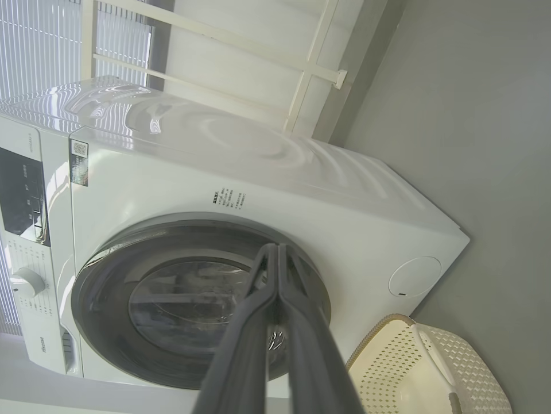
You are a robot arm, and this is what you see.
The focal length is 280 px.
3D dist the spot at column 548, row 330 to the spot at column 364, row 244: 29 cm.
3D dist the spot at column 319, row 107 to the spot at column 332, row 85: 11 cm.
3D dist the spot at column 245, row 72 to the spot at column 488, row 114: 97 cm.
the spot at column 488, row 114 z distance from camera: 61 cm.
